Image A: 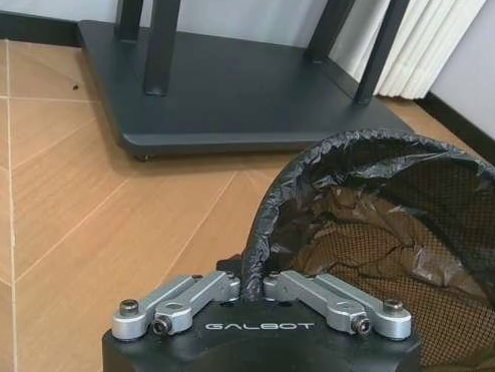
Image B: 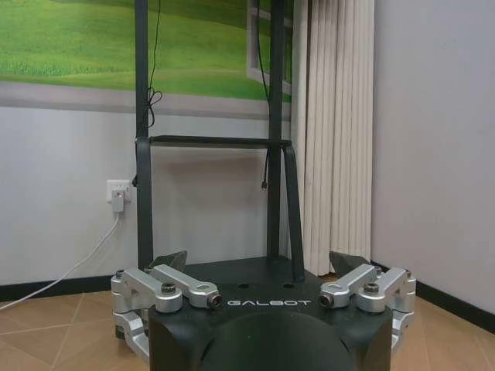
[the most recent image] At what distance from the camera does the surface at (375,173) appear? 1367 mm
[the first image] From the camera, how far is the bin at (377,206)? 259 mm
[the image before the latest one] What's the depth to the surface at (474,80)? 1207 mm
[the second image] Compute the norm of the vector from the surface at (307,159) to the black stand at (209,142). 470 mm
